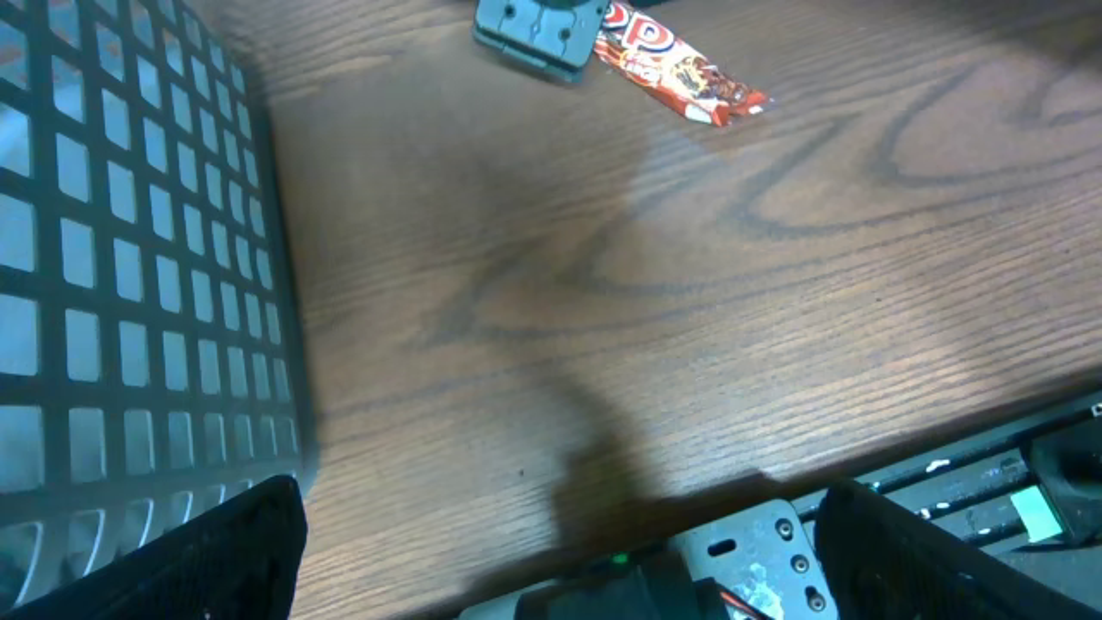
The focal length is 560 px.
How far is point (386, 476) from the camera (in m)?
0.364
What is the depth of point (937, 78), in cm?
37.0
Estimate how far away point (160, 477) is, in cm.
22.0
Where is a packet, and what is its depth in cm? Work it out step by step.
Pixel: (679, 78)
Opposite edges: (659, 99), (693, 49)
Apparent size = √((693 - 659)² + (99 - 49)²) = 60 px
Real size ≈ 4.3 cm
Depth = focal length × real size / apparent size = 560 × 4.3 / 60 = 40.1 cm
